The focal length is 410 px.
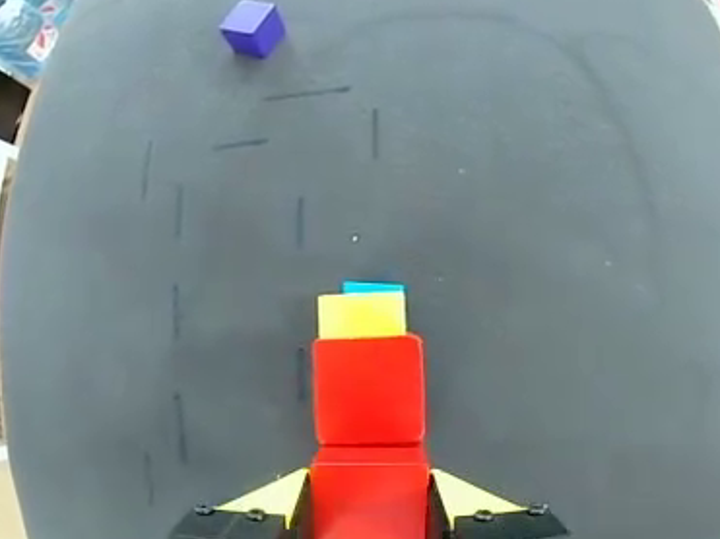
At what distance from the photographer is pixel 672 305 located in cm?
20.9

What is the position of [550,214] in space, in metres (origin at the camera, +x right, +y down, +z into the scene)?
(0.113, -0.036, 0.226)

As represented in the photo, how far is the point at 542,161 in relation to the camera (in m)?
0.231

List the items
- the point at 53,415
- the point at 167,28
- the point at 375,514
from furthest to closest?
the point at 167,28
the point at 53,415
the point at 375,514

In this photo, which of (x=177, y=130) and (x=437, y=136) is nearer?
(x=437, y=136)

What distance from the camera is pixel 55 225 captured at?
264 millimetres

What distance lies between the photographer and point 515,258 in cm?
22.4

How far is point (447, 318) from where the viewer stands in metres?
0.223

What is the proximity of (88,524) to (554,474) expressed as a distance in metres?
0.350

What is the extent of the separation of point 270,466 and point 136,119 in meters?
0.269

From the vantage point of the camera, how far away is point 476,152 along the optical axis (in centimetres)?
23.6

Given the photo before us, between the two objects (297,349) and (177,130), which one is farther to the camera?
(177,130)

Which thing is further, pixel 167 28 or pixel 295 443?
pixel 167 28

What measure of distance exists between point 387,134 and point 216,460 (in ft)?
0.751

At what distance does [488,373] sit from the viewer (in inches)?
8.52

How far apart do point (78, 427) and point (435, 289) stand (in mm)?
277

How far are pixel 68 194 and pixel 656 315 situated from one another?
17.16 inches

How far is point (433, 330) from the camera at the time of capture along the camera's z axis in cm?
22.3

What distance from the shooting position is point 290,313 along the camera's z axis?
233 millimetres

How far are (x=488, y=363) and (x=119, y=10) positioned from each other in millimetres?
452

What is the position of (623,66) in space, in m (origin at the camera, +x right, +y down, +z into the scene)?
(0.196, -0.162, 0.236)

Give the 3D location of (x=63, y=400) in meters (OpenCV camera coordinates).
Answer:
(-0.231, 0.092, 0.243)

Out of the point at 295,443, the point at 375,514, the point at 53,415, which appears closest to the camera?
the point at 375,514
